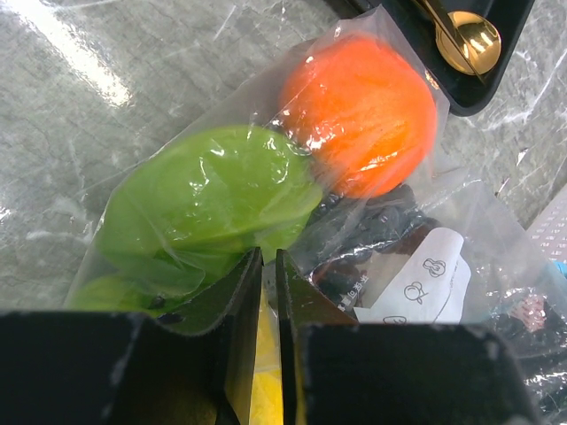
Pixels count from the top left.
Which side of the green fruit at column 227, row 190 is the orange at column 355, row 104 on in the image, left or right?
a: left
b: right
b: right
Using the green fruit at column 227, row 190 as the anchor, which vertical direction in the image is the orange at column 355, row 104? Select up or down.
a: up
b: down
a: up
